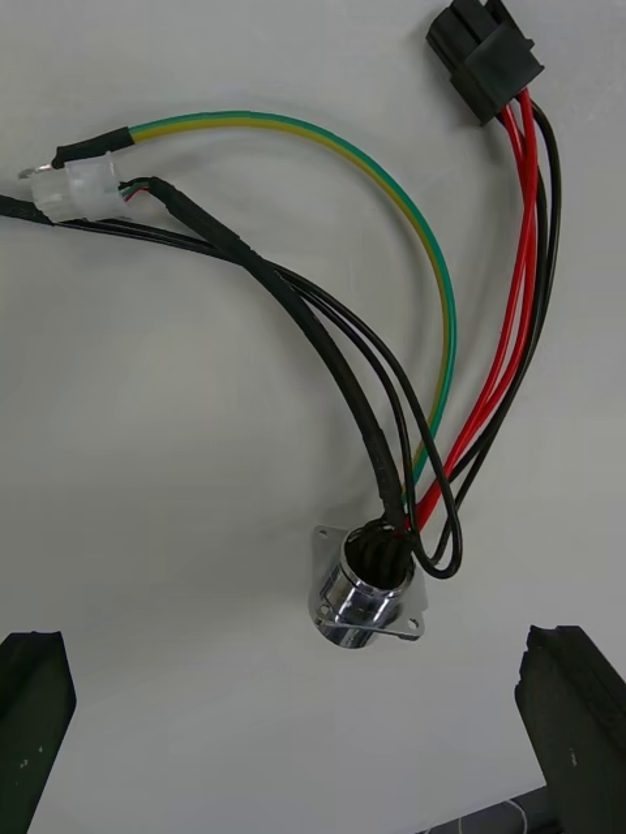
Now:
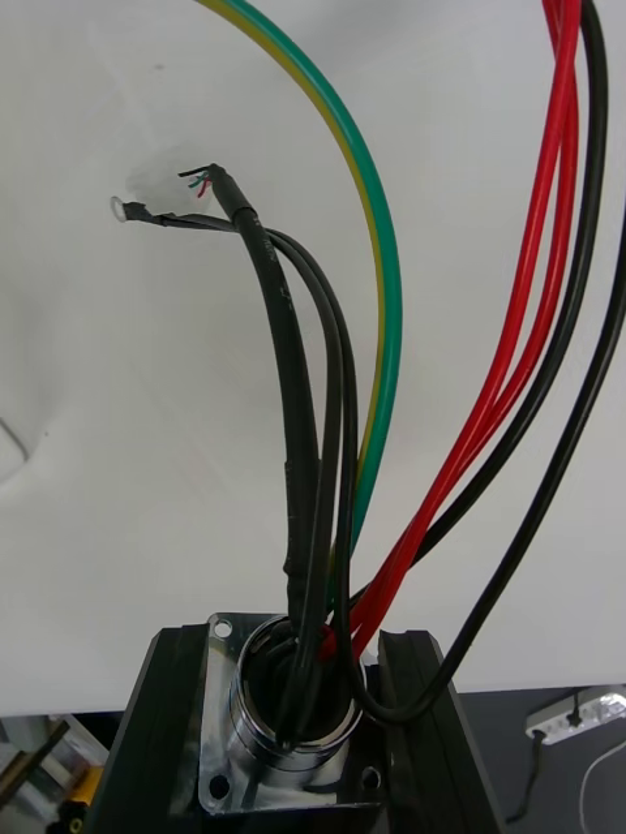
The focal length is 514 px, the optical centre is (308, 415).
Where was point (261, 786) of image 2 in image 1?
moved
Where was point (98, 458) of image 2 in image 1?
out of view
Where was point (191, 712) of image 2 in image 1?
on the gripper
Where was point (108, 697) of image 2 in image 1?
out of view
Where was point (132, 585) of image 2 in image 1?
out of view
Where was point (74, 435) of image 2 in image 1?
out of view
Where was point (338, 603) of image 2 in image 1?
on the gripper
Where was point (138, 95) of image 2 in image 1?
out of view
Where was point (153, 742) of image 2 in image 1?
on the gripper
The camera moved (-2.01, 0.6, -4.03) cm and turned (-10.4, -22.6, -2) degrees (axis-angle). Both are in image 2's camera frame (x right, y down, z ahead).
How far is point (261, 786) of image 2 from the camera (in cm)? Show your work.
In image 1: it moved, so can't triangulate
Depth ≈ 7.9 cm
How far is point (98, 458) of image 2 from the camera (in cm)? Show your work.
In image 1: out of view, so can't triangulate
Depth ≈ 30.4 cm
